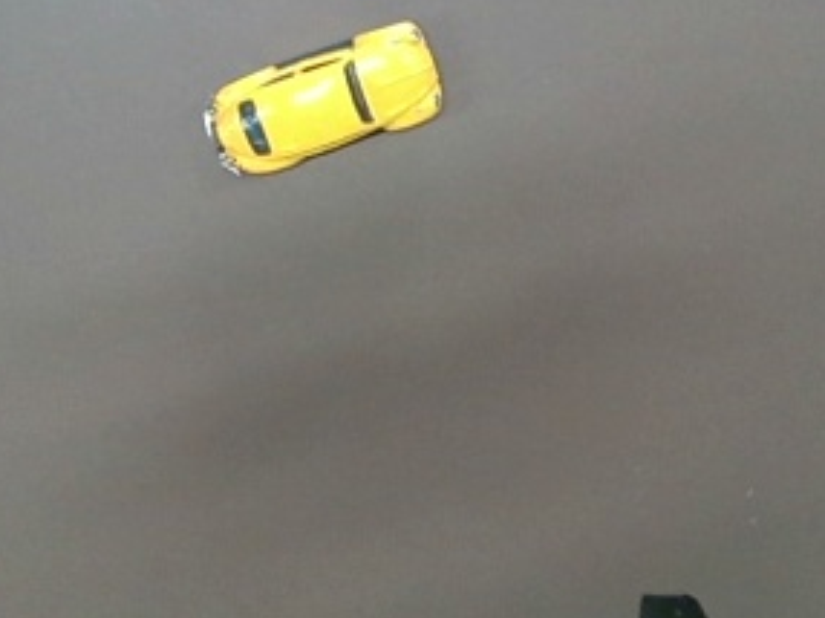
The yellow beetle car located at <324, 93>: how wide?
Roughly 45 mm.
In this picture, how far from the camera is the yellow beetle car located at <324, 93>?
The depth is 503 mm.
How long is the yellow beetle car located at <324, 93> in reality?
108 mm.
